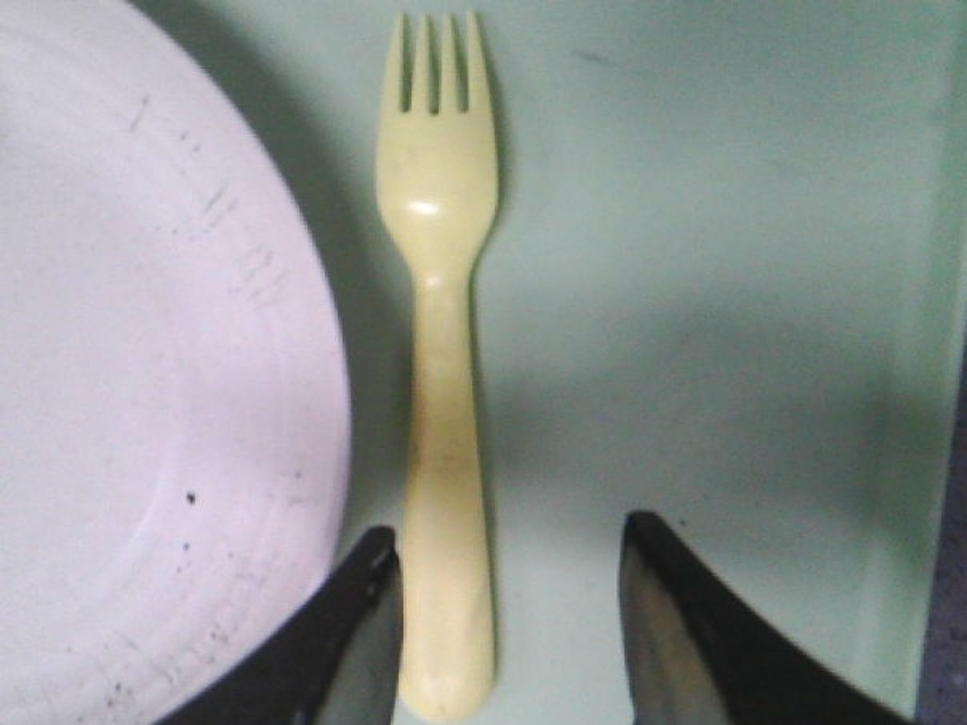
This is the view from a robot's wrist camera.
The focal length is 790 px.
Q: Check: the fork seen at (x=442, y=352) lies to the left of the end effector?
A: yep
Q: By how much should the gripper move forward to bring its tips level with the fork seen at (x=442, y=352) (cm)? Roughly is fine. Say it as you would aloud.
A: seven centimetres
